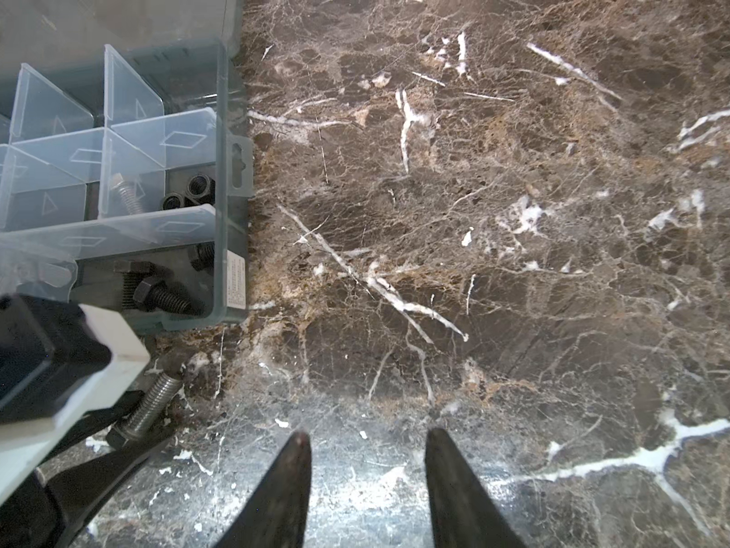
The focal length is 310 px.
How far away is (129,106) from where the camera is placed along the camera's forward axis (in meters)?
0.231

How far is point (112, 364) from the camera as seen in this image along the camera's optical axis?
4.74 inches

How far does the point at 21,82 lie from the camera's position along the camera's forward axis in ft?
0.741

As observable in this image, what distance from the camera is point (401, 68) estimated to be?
26.0 cm

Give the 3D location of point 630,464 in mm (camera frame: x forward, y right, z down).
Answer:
(190, 166, 111)

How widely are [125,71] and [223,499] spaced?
0.299 meters

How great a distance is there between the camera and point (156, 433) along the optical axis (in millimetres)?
210

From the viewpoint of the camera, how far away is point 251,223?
0.812ft

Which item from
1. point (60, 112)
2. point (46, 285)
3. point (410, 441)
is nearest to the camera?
point (410, 441)

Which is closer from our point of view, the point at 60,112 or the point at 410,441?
the point at 410,441

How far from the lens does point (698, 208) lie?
213 millimetres

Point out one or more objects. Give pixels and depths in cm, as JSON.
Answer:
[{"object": "silver screw", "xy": [128, 192], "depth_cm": 21.9}]

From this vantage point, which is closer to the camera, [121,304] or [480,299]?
[480,299]

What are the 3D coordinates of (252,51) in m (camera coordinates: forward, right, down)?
(0.281, -0.103, -0.190)

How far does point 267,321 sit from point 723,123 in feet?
1.199

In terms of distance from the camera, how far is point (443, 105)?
0.250 meters

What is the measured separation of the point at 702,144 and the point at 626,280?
0.381ft

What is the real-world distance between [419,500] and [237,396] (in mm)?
140
